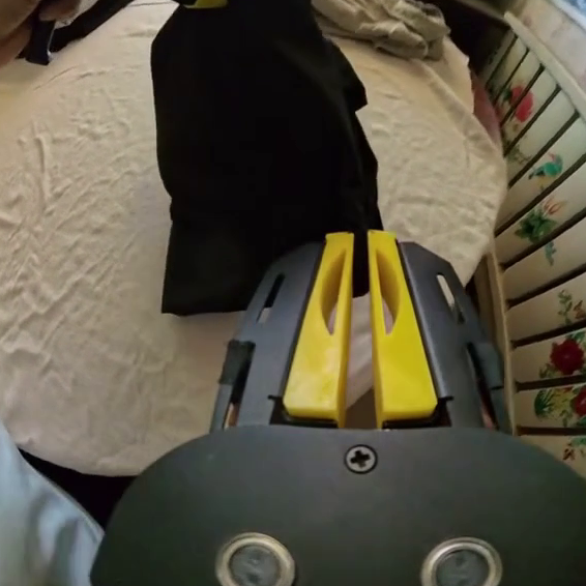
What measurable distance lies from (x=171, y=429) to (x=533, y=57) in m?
1.298

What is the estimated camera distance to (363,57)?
0.394 metres

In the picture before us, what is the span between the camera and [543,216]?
60.1 centimetres

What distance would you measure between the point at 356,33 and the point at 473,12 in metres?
0.786

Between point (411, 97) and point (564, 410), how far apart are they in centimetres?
80.8

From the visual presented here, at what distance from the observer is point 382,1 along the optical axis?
37.8 cm

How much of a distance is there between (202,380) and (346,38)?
24.00 inches

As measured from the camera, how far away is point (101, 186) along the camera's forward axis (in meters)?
0.288

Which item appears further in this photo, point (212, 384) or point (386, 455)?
point (212, 384)

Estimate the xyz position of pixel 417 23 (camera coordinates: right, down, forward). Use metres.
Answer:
(0.218, -0.515, 0.356)

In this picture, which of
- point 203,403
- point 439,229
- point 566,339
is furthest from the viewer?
point 566,339

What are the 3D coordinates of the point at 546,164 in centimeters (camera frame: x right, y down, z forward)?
(73.5, -35.3, 56.5)

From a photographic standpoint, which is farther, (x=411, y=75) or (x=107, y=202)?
(x=411, y=75)

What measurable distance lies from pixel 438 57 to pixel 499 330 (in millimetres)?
825

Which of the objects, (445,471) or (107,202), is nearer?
(445,471)

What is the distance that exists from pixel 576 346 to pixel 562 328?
6.7 centimetres

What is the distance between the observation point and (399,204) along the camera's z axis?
0.303 metres

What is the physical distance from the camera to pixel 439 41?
1.272 feet

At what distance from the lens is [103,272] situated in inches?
10.31

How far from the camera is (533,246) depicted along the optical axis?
2.114 ft

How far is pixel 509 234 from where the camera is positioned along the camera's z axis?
2.482 feet

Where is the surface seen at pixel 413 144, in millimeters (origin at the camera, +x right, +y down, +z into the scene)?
(161, -202, 334)

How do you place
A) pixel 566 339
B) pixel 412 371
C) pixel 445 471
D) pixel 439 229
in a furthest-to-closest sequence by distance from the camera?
pixel 566 339
pixel 439 229
pixel 412 371
pixel 445 471
